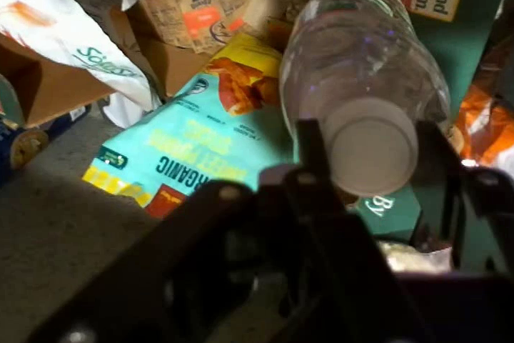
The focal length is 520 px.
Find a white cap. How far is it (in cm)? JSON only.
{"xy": [368, 126], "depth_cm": 16.1}
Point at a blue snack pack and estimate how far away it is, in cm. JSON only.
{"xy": [212, 136], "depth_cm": 66.7}
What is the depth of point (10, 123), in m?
0.724
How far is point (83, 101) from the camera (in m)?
0.766
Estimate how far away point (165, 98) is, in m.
0.790
